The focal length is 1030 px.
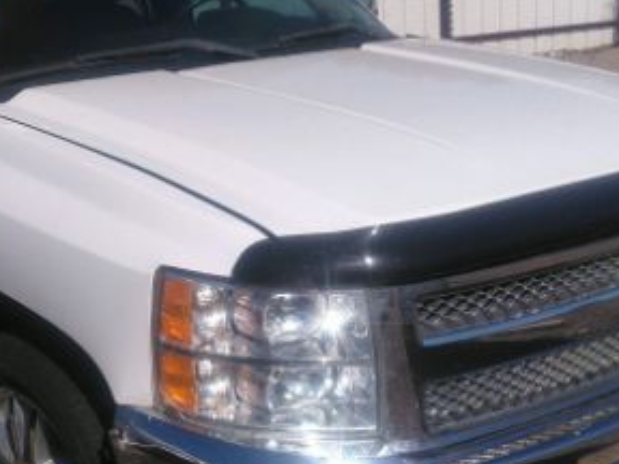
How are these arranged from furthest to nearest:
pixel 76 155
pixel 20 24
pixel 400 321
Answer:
pixel 20 24
pixel 76 155
pixel 400 321

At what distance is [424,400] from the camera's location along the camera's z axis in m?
2.06

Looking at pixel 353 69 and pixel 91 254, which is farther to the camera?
pixel 353 69

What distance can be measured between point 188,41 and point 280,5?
23.0 inches

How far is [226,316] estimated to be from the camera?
1.99 m

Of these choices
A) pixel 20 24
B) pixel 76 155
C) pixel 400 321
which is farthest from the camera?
pixel 20 24

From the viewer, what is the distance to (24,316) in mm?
2381

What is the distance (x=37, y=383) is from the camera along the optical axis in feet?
7.70

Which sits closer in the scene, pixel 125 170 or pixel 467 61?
pixel 125 170

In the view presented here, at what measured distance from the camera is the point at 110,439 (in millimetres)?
2090

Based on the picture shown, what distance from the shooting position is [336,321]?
1975 millimetres

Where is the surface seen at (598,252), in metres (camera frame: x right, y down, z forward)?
(0.60, 0.05, 2.24)

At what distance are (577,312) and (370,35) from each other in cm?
176

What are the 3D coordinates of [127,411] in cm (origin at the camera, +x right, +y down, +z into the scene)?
(-37, 37, 207)

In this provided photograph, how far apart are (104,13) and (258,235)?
154 centimetres

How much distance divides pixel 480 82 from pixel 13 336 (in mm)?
1427

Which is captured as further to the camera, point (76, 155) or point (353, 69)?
point (353, 69)

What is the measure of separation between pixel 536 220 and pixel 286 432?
65cm

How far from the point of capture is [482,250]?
2021 millimetres

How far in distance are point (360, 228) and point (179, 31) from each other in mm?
1571

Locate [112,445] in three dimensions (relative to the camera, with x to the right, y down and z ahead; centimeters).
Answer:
(-41, 44, 208)

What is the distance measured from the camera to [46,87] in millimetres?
2794

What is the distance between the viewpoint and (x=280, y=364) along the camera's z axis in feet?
6.50
